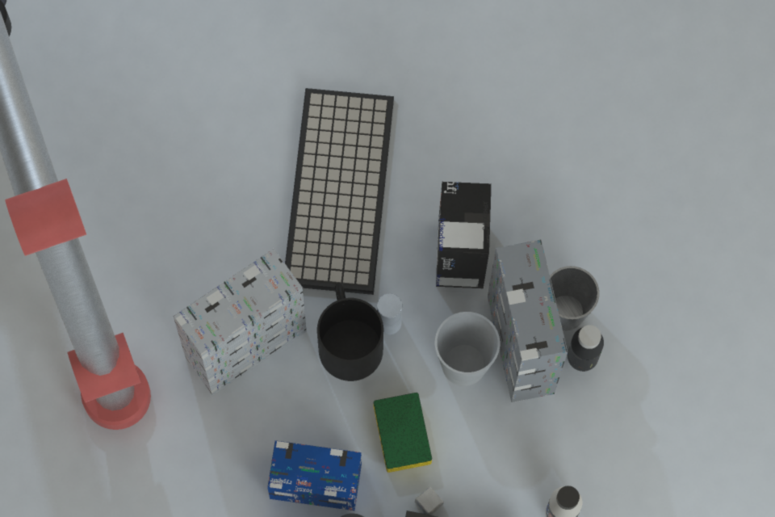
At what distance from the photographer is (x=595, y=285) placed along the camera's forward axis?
305.2 cm

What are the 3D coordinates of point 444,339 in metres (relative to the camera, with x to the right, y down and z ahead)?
(0.079, 0.112, 3.059)

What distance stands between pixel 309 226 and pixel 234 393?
0.26 metres

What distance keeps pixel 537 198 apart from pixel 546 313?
0.33m

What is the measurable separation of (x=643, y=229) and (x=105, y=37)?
83.9 cm

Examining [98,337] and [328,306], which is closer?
[98,337]

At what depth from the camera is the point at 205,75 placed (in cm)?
324.5

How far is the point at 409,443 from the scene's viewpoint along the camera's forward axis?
9.997ft

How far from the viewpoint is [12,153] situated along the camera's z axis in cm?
270.6

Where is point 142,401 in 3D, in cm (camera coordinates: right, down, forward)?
(-33.9, 19.8, 305.7)

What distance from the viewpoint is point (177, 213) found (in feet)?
10.43

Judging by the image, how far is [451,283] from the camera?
10.263 ft

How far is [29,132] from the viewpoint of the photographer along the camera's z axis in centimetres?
272.4

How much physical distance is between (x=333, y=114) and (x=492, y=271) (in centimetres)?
36.7

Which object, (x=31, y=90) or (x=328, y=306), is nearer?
(x=328, y=306)

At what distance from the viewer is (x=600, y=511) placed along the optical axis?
3.05 m
